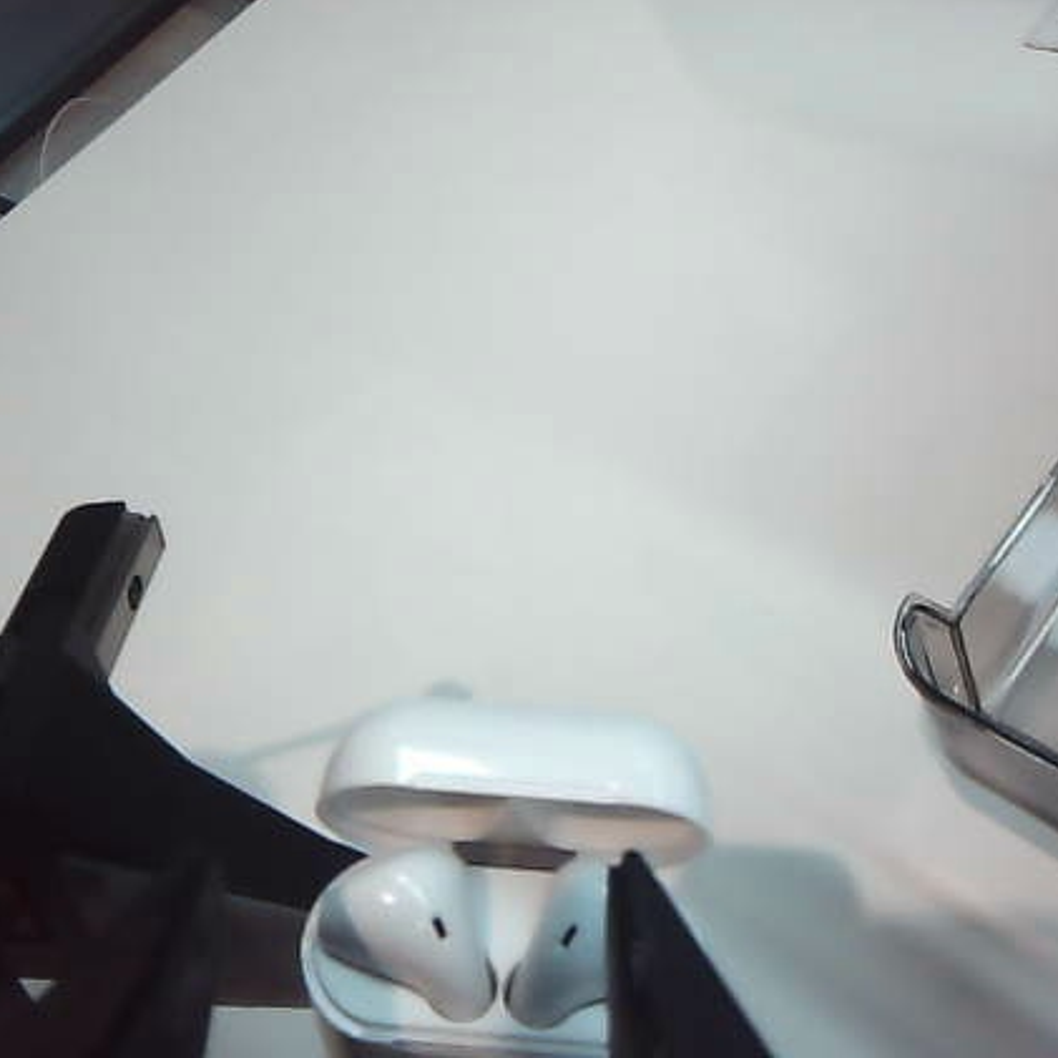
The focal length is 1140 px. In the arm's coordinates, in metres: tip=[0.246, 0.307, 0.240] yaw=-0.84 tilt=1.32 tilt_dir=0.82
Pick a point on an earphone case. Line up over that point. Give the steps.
Earphone case: pixel (506, 895)
Where the gripper would land: (538, 1013)
Gap right in the picture ≈ -0.004 m
Gap up in the picture ≈ 0.013 m
Picture right, in the arm's axes = (cos(yaw), sin(yaw)) = (cos(-0.84), sin(-0.84)) = (0.667, -0.745)
Picture up, in the arm's axes = (-sin(yaw), cos(yaw)) = (0.745, 0.667)
Move = gap right * picture right + gap up * picture up = -0.004 * (0.667, -0.745) + 0.013 * (0.745, 0.667) = (0.007, 0.012) m
New position = tip + move = (0.246, 0.307) + (0.007, 0.012) = (0.253, 0.319) m
Length of the move = sqrt(0.007^2 + 0.012^2) = 0.014 m
Lined up to begin with (within 0.02 m)? 0.014 < 0.02, so yes
